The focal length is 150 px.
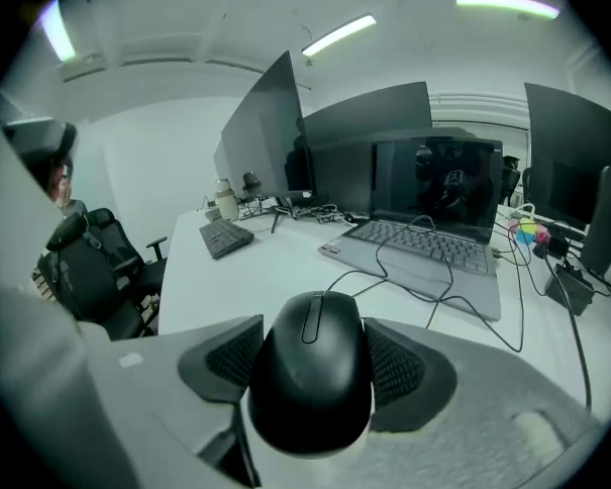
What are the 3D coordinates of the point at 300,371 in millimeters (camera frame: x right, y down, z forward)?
(-3, 60, 60)

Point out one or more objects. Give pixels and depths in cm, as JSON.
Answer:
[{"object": "black computer mouse", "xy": [313, 370], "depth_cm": 6.0}]

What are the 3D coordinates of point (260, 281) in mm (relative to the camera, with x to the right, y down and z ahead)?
(-80, 65, 260)

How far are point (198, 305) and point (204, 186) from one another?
253.8 cm

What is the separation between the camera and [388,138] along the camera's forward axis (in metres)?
0.308

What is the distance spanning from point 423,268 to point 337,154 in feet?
1.376

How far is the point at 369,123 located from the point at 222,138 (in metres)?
0.695

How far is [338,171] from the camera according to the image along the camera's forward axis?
470 millimetres

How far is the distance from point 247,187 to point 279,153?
12.15 inches

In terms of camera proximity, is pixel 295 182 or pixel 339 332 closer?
pixel 339 332

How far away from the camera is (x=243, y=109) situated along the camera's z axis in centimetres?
40.4

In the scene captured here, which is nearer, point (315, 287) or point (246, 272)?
point (315, 287)

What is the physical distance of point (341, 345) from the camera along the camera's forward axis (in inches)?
2.78

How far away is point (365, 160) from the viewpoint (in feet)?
1.250

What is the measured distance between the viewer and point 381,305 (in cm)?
16.9

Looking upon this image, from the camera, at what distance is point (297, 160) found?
33.9 centimetres

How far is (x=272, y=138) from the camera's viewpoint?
36.7cm

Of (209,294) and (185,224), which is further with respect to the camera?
(185,224)
